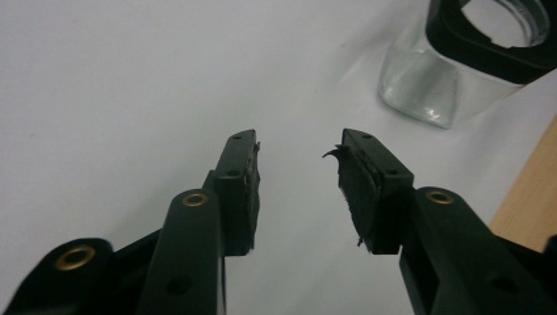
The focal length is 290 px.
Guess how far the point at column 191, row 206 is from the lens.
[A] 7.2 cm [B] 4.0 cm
A
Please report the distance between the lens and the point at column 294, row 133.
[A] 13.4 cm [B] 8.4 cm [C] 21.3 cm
C
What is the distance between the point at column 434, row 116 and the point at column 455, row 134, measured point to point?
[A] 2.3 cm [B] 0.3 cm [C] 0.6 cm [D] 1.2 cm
A
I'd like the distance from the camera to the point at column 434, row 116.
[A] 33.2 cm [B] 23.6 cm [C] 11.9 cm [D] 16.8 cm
B
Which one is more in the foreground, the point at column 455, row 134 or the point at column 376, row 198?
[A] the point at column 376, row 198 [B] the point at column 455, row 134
A
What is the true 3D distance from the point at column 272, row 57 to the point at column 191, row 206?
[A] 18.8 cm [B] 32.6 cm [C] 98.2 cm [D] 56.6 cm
A
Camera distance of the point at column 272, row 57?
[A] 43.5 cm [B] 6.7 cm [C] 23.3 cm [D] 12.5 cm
C
